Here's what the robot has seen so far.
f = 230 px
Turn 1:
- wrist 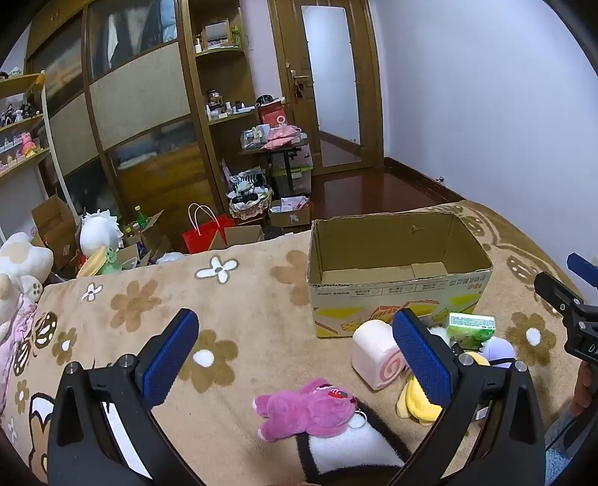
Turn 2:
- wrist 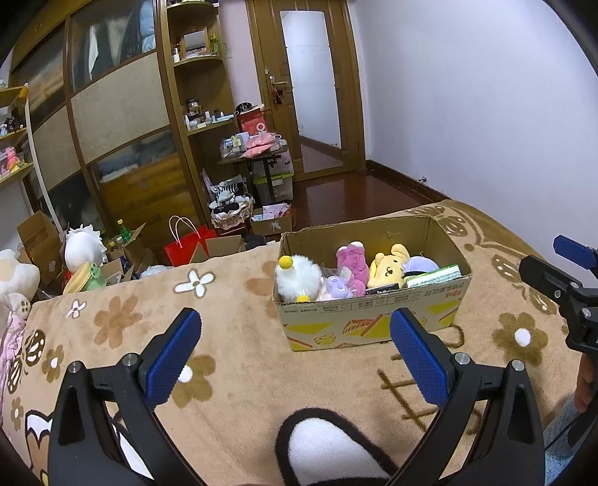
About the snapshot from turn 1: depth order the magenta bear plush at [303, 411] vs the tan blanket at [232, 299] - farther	the tan blanket
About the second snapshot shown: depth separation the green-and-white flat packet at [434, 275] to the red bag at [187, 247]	646 mm
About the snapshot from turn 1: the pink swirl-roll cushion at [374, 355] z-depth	208 mm
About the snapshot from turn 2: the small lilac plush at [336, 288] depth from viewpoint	273 mm
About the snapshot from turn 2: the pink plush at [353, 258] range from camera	313 mm
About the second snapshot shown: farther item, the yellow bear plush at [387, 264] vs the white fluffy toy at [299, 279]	the yellow bear plush
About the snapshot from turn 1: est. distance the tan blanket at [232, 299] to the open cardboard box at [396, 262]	304 mm
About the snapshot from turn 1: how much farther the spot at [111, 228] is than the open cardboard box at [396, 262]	422 mm
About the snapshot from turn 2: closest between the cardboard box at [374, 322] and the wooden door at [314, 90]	the cardboard box
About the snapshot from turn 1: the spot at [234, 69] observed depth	1132 mm
